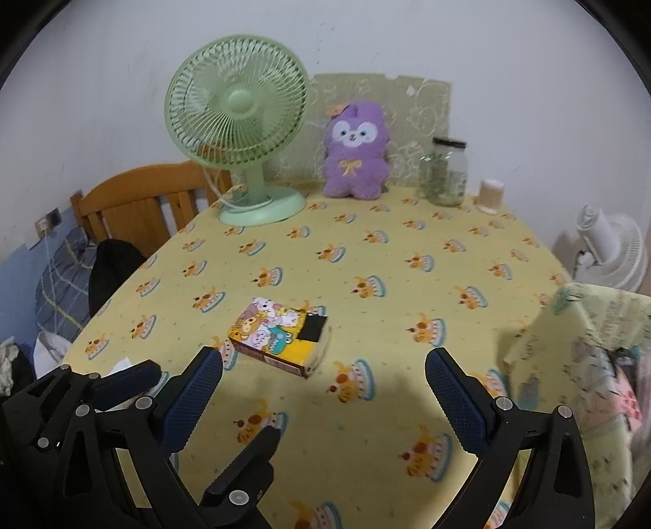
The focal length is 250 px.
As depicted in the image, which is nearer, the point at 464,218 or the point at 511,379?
the point at 511,379

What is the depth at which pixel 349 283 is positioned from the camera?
0.277 meters

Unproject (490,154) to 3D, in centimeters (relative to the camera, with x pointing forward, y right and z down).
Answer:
(46.0, 41.2, -30.5)

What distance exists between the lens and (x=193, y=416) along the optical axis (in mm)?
77

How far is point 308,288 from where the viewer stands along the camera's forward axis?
27.5cm

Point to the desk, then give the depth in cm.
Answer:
(407,285), 26.9 cm

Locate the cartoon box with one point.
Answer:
(281, 338)

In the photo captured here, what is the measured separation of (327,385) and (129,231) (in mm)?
986

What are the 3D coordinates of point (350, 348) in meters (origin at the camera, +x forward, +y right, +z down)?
(0.208, 0.023, 0.059)

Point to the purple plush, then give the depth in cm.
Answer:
(355,153), 44.5 cm

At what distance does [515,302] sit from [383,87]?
1.655 ft

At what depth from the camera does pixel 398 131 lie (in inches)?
19.20

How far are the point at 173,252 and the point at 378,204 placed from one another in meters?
0.386

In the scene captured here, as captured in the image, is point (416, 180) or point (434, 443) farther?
point (416, 180)

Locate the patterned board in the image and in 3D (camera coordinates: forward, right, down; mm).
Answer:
(419,110), at (446, 218, -383)

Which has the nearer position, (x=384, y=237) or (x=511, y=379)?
(x=511, y=379)

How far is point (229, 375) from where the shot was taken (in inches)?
7.40

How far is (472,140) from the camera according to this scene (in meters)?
0.455

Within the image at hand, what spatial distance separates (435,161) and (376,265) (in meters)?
0.294

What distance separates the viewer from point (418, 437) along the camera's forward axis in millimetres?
139

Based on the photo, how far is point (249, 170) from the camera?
1.371ft
